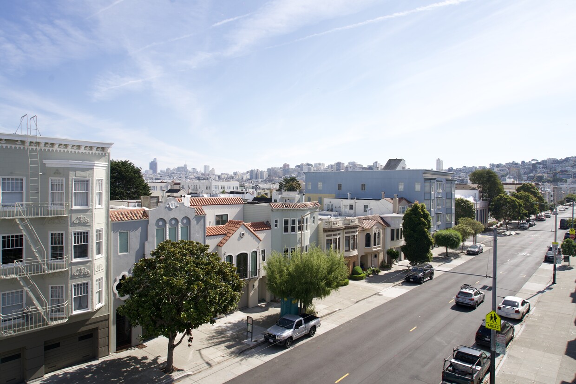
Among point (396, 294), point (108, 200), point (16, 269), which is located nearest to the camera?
point (16, 269)

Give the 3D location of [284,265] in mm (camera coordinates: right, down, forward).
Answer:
(-312, 5841, 27719)

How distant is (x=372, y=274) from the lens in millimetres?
44969

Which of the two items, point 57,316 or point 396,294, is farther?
point 396,294

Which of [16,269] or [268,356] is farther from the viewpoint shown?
[268,356]

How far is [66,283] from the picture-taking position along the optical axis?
2062 centimetres

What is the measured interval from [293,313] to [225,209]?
1237 cm

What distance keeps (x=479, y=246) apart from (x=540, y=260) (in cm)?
935

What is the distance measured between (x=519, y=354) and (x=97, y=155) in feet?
99.3

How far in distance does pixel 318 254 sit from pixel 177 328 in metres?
12.6

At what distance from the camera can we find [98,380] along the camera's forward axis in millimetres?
19500

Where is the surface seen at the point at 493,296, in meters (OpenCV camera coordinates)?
(10.48, 5.36, 17.91)

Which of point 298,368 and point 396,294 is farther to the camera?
point 396,294

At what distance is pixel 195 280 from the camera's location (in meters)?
20.0

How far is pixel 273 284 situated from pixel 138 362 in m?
10.5

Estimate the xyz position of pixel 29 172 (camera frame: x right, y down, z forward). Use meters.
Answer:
(-14.64, -1.13, 19.84)

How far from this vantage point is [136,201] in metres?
32.7

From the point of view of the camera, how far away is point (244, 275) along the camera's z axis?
31.3 meters

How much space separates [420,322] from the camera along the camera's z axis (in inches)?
1129

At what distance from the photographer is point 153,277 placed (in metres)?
19.4

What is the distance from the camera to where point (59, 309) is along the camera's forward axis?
20328mm

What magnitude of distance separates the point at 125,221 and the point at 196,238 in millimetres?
5805

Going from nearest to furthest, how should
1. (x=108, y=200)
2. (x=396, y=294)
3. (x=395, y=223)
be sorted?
(x=108, y=200), (x=396, y=294), (x=395, y=223)
